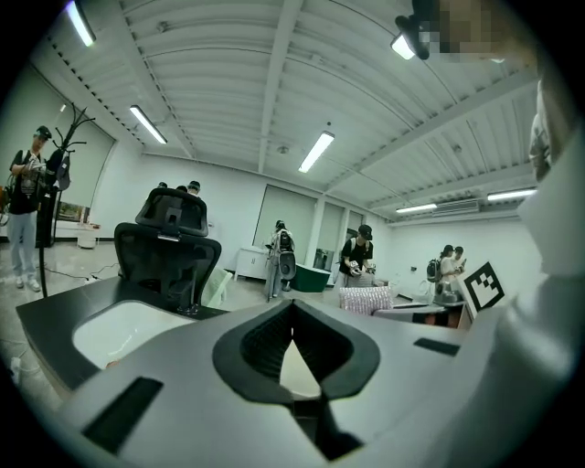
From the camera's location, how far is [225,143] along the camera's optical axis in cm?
250.8

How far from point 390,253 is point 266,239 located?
4.378 meters

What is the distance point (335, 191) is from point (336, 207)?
1.799ft

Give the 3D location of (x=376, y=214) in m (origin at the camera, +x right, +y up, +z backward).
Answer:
(2.907, 0.637, -4.309)

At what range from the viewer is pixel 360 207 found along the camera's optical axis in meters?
4.062

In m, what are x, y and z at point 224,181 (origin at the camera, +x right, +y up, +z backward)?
(-1.753, 1.334, -3.244)

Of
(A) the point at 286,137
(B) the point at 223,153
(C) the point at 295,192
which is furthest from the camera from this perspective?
(C) the point at 295,192

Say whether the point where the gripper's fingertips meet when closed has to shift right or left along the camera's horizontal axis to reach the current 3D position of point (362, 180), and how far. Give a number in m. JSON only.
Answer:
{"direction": "right", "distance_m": 1.650}

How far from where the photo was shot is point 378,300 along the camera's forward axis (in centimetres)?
18.6

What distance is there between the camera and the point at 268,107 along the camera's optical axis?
1404mm

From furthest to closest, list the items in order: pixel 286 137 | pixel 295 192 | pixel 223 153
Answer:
pixel 295 192, pixel 223 153, pixel 286 137

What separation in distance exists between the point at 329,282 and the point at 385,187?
291.4 cm

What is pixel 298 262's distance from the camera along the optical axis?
3.817 metres

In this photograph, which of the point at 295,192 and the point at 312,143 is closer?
the point at 312,143

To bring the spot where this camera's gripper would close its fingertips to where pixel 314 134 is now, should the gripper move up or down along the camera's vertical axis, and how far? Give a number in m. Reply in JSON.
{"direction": "up", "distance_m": 1.667}

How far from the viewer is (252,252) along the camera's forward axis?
2.945m

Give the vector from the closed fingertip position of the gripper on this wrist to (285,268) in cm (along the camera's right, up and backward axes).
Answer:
(-11.3, -53.8, -212.6)

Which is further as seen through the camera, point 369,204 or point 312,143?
point 369,204

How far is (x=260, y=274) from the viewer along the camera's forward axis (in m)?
2.977

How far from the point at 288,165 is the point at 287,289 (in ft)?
9.467

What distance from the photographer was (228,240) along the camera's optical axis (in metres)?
3.217

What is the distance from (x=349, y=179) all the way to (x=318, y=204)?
1.249 m

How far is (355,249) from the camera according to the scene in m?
1.881

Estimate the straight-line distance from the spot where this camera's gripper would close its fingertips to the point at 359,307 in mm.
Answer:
139

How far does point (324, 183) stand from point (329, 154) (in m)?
1.224

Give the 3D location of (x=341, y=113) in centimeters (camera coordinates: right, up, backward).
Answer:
(66.3, 160.0, -144.8)
